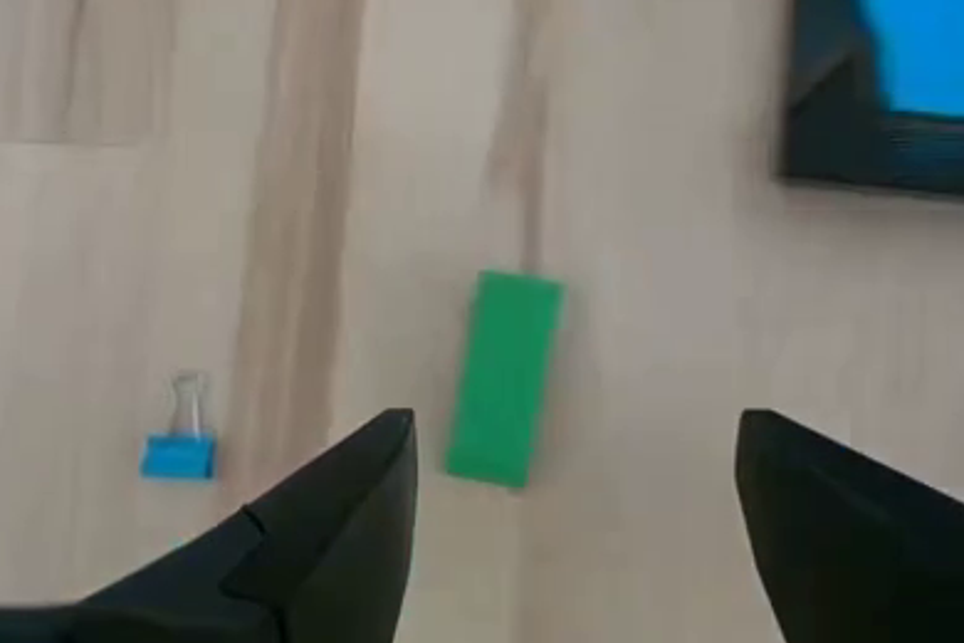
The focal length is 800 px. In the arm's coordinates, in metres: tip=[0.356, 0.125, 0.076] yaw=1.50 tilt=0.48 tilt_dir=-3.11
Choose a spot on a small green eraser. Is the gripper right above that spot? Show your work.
Small green eraser: pixel (500, 377)
Where the gripper would land: (562, 420)
Gap right in the image ≈ -0.014 m
Gap up in the image ≈ 0.010 m
Image right, in the arm's axes = (cos(yaw), sin(yaw)) = (cos(1.50), sin(1.50)) = (0.071, 0.997)
Image up, in the arm's axes = (-sin(yaw), cos(yaw)) = (-0.997, 0.071)
Move = gap right × image right + gap up × image up = -0.014 × (0.071, 0.997) + 0.010 × (-0.997, 0.071) = (-0.011, -0.013) m
New position = tip + move = (0.356, 0.125) + (-0.011, -0.013) = (0.345, 0.112) m
Length of the move = √((-0.011)² + (-0.013)²) = 0.017 m
Lined up (within 0.02 m)? 0.017 < 0.02, so yes
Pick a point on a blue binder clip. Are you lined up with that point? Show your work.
Blue binder clip: pixel (179, 448)
Where the gripper would land: (562, 420)
Gap right in the image ≈ -0.092 m
Gap up in the image ≈ -0.007 m
Image right, in the arm's axes = (cos(yaw), sin(yaw)) = (cos(1.50), sin(1.50)) = (0.071, 0.997)
Image up, in the arm's axes = (-sin(yaw), cos(yaw)) = (-0.997, 0.071)
Move = gap right × image right + gap up × image up = -0.092 × (0.071, 0.997) + (-0.007) × (-0.997, 0.071) = (0.000, -0.092) m
New position = tip + move = (0.356, 0.125) + (0.000, -0.092) = (0.356, 0.033) m
Length of the move = √(0.000² + (-0.092)²) = 0.092 m
Lined up (within 0.02 m)? 0.092 ≥ 0.02, so no
